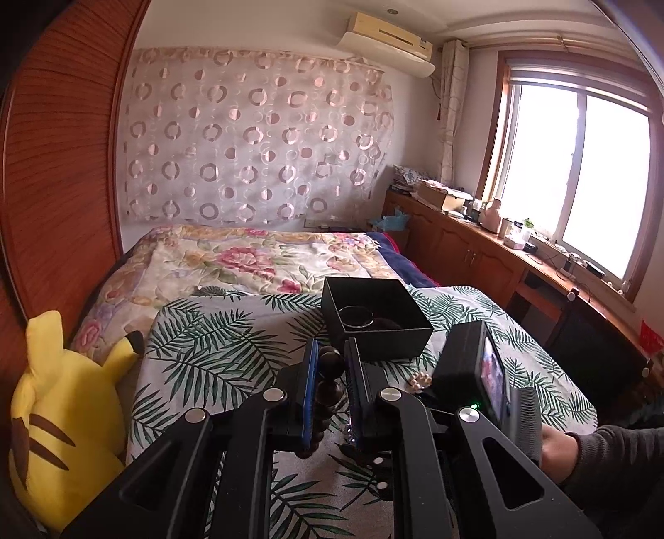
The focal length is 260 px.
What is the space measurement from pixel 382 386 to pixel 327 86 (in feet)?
7.45

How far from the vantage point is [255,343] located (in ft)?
1.07

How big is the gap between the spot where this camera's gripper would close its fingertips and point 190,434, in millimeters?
85

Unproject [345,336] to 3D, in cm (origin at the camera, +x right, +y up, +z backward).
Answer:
(1.6, -6.2, -28.9)

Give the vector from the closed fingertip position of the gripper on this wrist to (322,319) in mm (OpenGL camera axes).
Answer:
(-14, -23, -264)

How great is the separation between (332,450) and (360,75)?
243.1cm

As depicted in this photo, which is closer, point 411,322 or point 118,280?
point 411,322

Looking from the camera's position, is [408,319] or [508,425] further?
[408,319]

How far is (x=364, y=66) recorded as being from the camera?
1609 mm

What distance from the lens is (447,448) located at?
61 mm

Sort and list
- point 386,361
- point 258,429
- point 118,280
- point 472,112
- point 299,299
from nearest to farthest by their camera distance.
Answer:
1. point 258,429
2. point 386,361
3. point 299,299
4. point 118,280
5. point 472,112

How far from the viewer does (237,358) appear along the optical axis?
11.65 inches

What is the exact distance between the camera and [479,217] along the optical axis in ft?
5.61

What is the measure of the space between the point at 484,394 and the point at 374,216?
2430 mm

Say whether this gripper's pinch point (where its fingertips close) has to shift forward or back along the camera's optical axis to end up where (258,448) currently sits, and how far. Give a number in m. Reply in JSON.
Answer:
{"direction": "back", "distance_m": 0.076}

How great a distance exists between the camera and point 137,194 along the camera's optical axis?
5.064 feet

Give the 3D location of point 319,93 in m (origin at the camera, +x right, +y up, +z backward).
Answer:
(-0.097, 1.542, -1.662)

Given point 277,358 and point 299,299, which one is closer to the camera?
point 277,358

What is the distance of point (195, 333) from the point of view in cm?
31.7

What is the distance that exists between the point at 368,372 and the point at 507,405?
12.6 centimetres

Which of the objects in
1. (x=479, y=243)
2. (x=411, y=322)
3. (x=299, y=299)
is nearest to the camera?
(x=411, y=322)

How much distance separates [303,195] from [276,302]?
187.4 centimetres

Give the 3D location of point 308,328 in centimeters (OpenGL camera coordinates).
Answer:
(-3.4, -6.8, -37.2)

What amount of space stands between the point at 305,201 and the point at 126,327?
1.84 m

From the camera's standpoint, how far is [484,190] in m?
1.76

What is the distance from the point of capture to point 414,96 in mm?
1878

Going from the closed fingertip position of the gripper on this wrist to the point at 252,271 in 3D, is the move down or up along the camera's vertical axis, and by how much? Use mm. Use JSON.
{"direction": "up", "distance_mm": 80}
